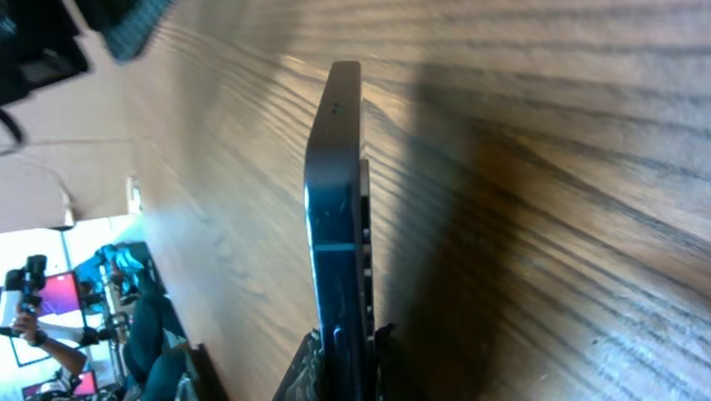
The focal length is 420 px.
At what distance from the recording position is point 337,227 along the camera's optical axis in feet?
0.222

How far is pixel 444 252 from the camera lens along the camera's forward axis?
0.468 ft

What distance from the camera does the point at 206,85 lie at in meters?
0.333

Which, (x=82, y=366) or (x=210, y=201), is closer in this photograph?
(x=210, y=201)

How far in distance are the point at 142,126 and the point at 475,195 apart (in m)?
0.614

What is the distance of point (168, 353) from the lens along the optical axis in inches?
73.20

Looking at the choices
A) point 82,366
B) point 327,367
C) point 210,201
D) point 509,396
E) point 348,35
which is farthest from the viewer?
point 82,366

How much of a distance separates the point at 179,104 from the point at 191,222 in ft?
0.407

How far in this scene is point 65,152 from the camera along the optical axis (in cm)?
74.3

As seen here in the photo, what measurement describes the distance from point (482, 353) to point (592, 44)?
0.095 metres

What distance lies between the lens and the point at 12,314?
1.827m

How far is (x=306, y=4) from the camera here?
19.0cm

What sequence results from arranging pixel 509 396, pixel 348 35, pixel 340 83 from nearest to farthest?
pixel 340 83, pixel 509 396, pixel 348 35

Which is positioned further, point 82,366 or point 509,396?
point 82,366

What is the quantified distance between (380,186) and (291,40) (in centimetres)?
9.3

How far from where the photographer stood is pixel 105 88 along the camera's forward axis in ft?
2.385

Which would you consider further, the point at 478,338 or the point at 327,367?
the point at 478,338

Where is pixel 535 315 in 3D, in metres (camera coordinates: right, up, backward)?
(0.051, -0.032, -0.116)

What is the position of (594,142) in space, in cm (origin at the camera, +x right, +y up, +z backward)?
(5.6, 1.4, -9.6)

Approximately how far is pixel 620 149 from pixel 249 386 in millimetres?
360

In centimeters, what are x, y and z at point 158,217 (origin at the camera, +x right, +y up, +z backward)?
(-29.4, -2.5, -63.7)

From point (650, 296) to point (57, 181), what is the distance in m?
0.890

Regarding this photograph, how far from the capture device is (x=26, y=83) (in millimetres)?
207
